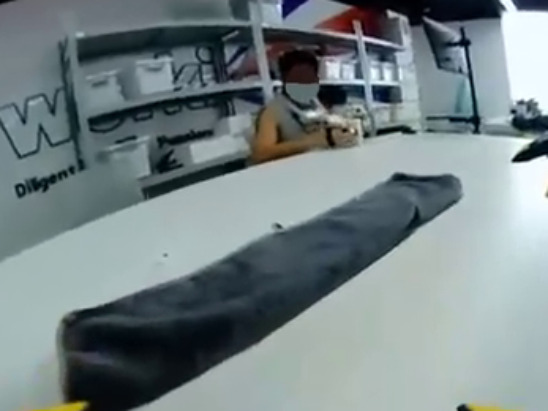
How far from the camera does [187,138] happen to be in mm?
3303

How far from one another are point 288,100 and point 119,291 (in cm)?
170.5

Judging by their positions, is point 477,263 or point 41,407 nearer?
point 41,407

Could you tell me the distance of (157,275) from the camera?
46.4cm

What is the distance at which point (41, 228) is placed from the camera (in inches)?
86.81

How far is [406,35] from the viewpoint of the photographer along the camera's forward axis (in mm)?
5224

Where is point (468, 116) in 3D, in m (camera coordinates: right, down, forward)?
(1.424, -0.723, 2.130)

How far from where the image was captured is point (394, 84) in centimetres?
502.5

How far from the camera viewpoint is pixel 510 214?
47.7 cm

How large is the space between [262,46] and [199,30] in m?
0.620

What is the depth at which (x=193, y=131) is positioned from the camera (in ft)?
10.970

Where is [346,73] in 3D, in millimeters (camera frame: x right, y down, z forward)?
(959, -1839, 4260)

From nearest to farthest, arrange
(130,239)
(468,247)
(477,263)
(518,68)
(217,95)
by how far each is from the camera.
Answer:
1. (477,263)
2. (468,247)
3. (130,239)
4. (217,95)
5. (518,68)

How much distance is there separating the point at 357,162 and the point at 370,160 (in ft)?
0.164

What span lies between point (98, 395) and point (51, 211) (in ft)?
7.936

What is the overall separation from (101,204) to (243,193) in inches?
54.61

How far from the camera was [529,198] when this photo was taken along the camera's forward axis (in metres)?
0.545

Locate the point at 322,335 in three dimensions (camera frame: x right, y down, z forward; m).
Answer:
(0.043, 0.115, 0.278)

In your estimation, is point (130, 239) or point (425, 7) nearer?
point (130, 239)

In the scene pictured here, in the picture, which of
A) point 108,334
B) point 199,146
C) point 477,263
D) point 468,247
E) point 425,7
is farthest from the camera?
point 425,7

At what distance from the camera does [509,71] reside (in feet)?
15.514

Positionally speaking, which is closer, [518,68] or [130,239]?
[130,239]

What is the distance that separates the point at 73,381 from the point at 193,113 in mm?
3390
